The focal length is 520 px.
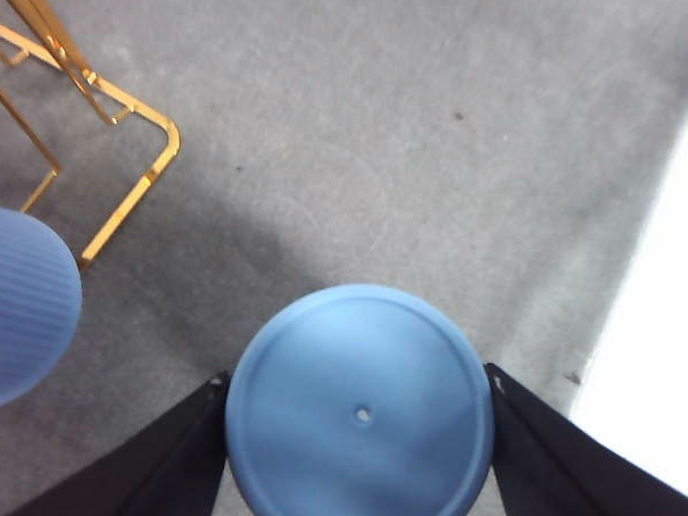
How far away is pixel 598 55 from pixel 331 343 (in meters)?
0.31

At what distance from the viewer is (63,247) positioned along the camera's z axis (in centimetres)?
22.6

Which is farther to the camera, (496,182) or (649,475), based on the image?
(496,182)

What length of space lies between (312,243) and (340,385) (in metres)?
0.17

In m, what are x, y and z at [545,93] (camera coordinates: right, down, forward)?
(0.123, -0.101, 0.315)

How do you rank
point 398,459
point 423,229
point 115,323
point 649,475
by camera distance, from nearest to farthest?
point 649,475 → point 398,459 → point 115,323 → point 423,229

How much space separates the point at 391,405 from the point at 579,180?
244mm

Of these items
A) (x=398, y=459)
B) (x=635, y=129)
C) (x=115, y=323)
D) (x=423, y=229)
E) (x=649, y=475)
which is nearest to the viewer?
(x=649, y=475)

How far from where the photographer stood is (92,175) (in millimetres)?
277

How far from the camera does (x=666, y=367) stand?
279mm

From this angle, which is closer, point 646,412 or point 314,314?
point 314,314

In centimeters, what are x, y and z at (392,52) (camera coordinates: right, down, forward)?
(3.0, -12.4, 31.4)

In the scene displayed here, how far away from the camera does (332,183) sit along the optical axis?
28.9cm

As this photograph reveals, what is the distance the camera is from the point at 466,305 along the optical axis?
0.912ft

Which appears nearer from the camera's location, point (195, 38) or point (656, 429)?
point (656, 429)

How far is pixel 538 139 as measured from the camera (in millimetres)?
307

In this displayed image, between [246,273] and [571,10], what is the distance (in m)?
0.27

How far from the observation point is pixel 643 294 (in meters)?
0.29

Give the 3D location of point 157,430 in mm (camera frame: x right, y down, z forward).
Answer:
(-34, 31, 95)

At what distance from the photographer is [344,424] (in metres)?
0.11

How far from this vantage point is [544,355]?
10.79 inches

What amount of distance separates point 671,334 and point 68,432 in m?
0.32

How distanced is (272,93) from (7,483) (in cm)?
23.6
